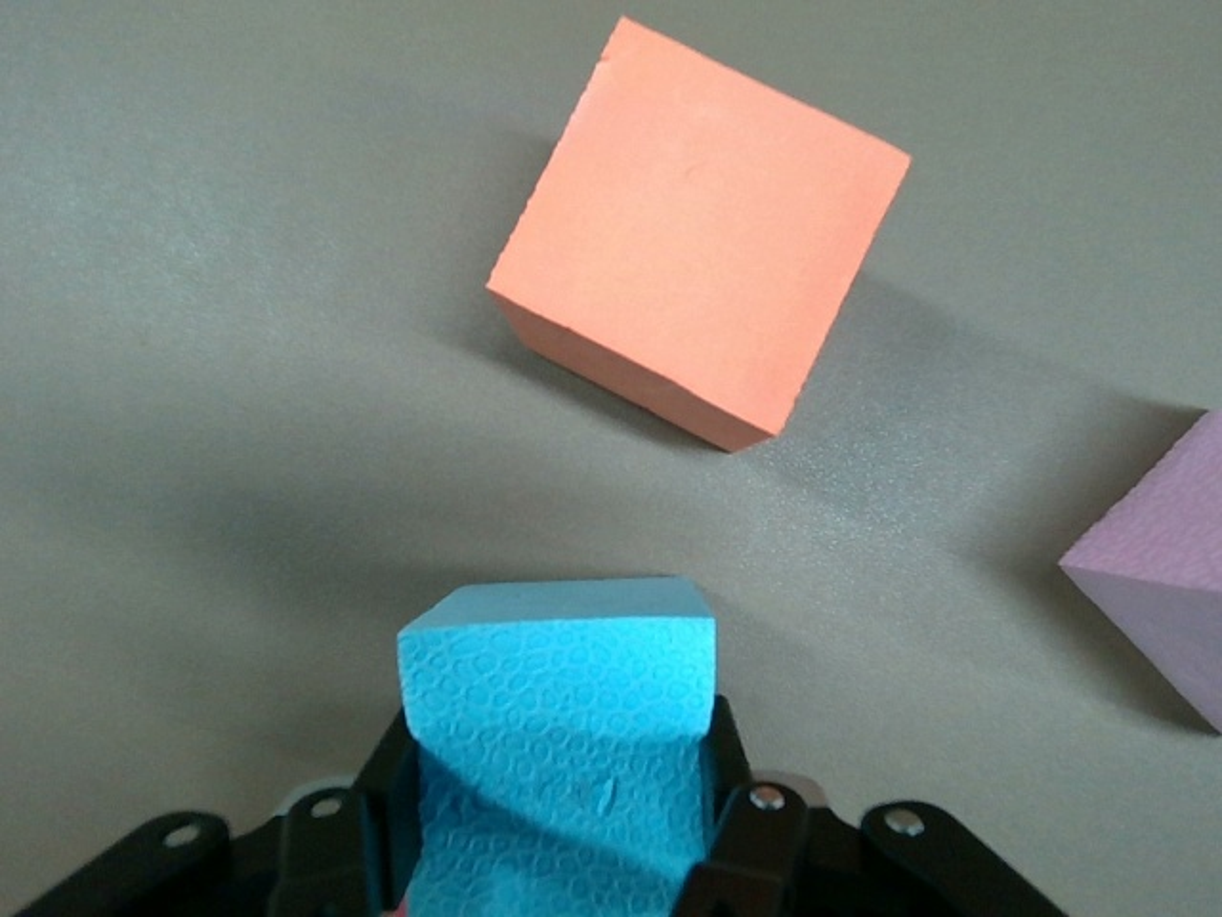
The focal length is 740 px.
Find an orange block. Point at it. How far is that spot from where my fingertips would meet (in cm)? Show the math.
Where the fingertips would meet: pixel (567, 730), depth: about 16.4 cm
Orange block: pixel (680, 258), depth: about 13.7 cm
Forward = object depth - fingertip depth = 13.7 - 16.4 = -2.7 cm
Right of the fingertips: about 2.3 cm
Down from the fingertips: about -9.7 cm
Total distance = sqrt(forward^2 + right^2 + down^2) = sqrt((-2.7)^2 + 2.3^2 + (-9.7)^2) = 10.3 cm
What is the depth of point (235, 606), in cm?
19.4
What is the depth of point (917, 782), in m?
0.191
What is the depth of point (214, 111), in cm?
19.9
